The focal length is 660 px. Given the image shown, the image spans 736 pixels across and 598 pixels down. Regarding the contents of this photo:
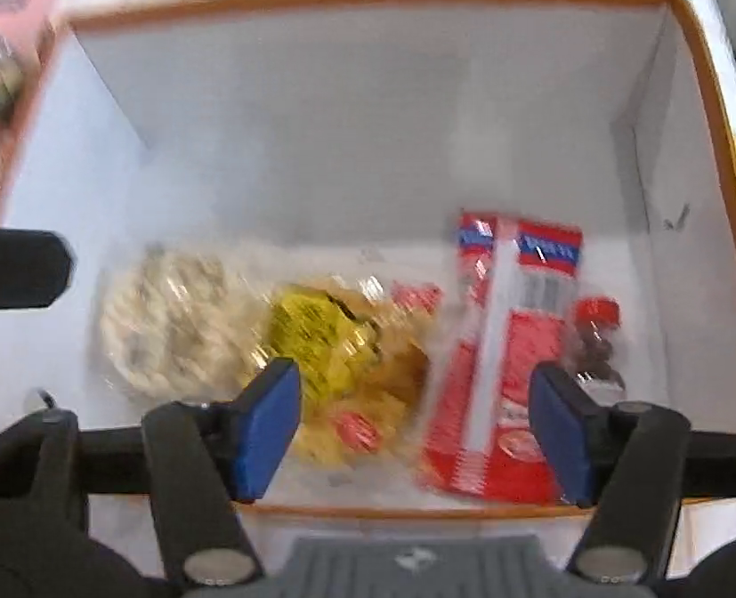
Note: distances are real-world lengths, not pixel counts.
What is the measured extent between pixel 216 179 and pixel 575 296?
20.4cm

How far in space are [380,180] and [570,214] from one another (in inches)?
4.00

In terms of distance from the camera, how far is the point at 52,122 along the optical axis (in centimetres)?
28.2

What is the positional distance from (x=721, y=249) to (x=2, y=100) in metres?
0.43

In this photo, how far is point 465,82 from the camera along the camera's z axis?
315mm

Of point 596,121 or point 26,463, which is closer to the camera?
point 26,463

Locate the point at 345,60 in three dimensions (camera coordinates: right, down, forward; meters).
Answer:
(-0.012, -0.113, 0.304)

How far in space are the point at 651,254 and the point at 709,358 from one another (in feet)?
0.29

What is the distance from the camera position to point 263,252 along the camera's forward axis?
0.35 meters

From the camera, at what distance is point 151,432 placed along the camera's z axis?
8.9cm

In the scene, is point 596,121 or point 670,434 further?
point 596,121

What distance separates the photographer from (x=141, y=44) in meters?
0.29

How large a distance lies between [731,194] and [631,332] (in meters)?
0.11

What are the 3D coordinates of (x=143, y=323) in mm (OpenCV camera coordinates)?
(-111, 14, 318)

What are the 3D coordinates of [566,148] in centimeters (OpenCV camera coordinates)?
(10.7, -8.0, 34.3)

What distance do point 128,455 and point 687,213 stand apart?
245 mm

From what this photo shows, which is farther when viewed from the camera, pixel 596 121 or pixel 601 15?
pixel 596 121

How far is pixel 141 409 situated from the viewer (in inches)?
12.57

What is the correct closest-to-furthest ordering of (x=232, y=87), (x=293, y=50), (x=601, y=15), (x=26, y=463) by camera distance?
(x=26, y=463) < (x=601, y=15) < (x=293, y=50) < (x=232, y=87)

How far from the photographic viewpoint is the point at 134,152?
0.37m

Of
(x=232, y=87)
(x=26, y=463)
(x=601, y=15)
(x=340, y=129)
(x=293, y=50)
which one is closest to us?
(x=26, y=463)

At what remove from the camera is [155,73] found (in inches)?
12.46

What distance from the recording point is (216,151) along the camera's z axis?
0.37 m
